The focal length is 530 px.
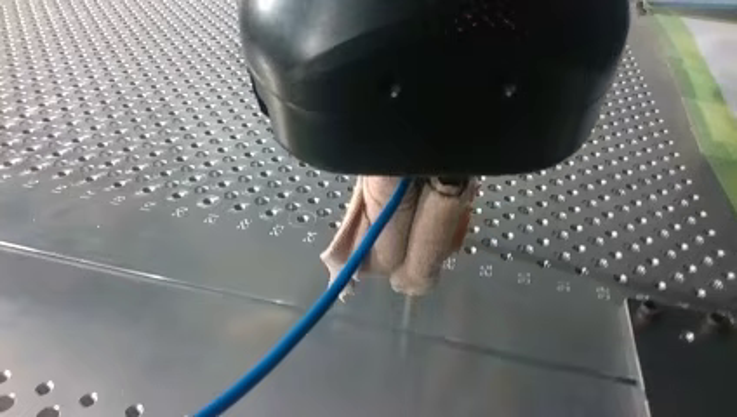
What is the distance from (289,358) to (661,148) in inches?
13.13

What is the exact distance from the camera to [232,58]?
0.511 meters

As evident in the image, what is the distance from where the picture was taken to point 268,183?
1.122 ft

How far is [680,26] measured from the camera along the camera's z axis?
683 millimetres

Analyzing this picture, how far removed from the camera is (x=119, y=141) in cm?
37.7

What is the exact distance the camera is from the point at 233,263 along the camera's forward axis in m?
0.278

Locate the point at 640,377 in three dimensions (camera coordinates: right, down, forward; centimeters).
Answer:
(11.5, 6.6, 23.0)

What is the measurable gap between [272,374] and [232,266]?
73 millimetres

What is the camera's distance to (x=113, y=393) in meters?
0.213

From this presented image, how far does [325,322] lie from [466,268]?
0.084 metres

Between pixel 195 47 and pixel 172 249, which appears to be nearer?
pixel 172 249

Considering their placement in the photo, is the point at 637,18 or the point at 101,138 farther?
the point at 637,18

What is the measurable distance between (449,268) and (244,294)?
108mm

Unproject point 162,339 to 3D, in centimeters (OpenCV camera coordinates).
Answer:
(-9.4, 5.1, 23.6)

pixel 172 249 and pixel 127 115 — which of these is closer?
pixel 172 249

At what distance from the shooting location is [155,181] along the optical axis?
1.101 feet

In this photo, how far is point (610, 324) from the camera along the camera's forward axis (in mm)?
256

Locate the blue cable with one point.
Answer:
(287, 339)
